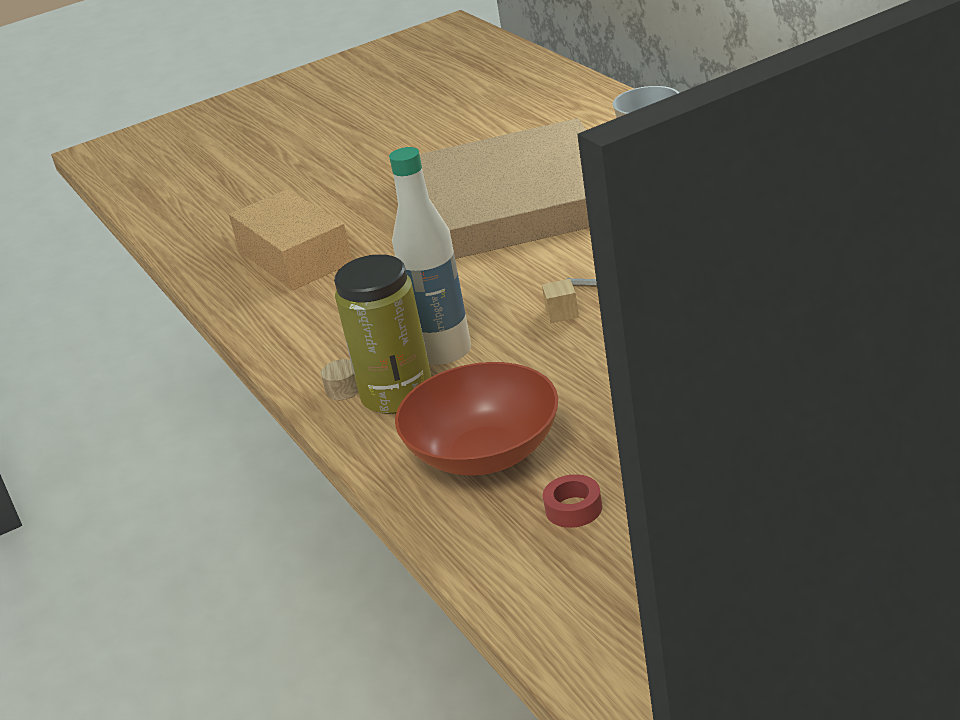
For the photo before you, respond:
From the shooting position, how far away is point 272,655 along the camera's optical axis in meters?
2.315

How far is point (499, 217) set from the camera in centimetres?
167.6

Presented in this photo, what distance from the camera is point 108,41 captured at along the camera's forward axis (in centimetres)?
504.0

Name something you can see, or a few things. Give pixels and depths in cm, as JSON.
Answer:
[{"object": "box", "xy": [509, 188], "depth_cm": 173.5}, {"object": "bowl", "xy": [477, 417], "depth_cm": 140.3}]

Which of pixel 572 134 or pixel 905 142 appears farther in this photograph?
pixel 572 134

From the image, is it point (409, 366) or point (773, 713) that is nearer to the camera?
point (773, 713)

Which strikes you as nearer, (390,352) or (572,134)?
(390,352)

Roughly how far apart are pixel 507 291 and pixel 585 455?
328mm

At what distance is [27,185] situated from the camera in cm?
408.1

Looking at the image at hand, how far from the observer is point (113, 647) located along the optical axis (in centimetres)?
239.1

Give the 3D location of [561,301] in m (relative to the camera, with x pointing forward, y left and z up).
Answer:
(1.527, -0.087, 0.063)

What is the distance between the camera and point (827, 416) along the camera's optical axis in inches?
31.47

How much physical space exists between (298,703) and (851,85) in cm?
171.9

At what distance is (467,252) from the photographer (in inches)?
66.55

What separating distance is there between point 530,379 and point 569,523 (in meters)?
0.185

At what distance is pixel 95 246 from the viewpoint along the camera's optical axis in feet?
12.071

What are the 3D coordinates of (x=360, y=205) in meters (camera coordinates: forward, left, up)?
(1.852, 0.155, 0.200)

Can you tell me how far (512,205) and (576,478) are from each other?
0.510 metres
